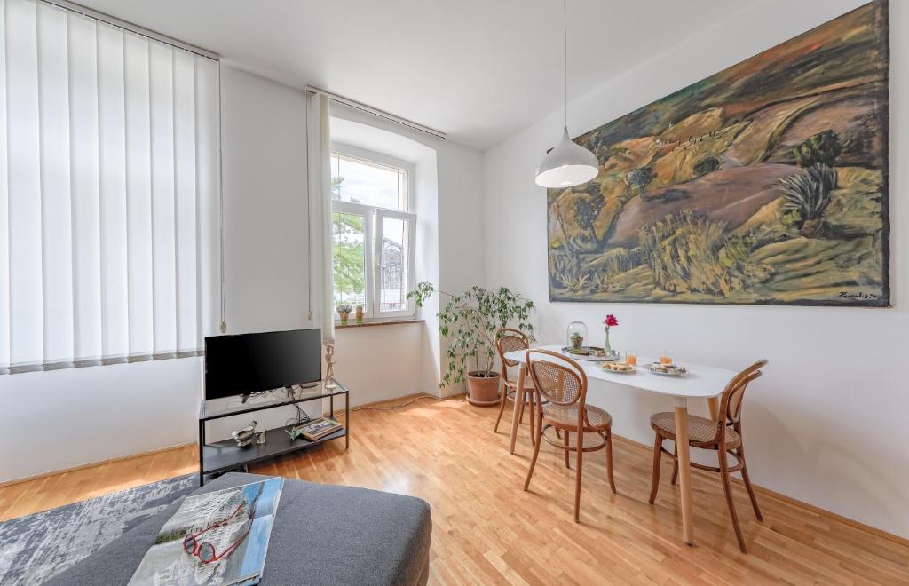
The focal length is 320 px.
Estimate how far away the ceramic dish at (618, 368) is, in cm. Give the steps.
Edges: (600, 365), (635, 369)
True span ≈ 21.2 cm
Span in pixels = √((635 - 600)² + (369 - 365)²) = 35 px
Depth = focal length × true span / span in pixels = 320 × 21.2 / 35 = 193.8 cm
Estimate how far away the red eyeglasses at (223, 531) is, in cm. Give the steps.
Edges: (185, 553), (254, 501)
True span ≈ 25.9 cm
Span in pixels = √((254 - 185)² + (553 - 501)²) = 86 px
Depth = focal length × true span / span in pixels = 320 × 25.9 / 86 = 96.4 cm
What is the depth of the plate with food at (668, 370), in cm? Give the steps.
Edges: (644, 367), (687, 370)
True span ≈ 25.7 cm
Span in pixels = √((687 - 644)² + (370 - 367)²) = 43 px
Depth = focal length × true span / span in pixels = 320 × 25.7 / 43 = 191.3 cm
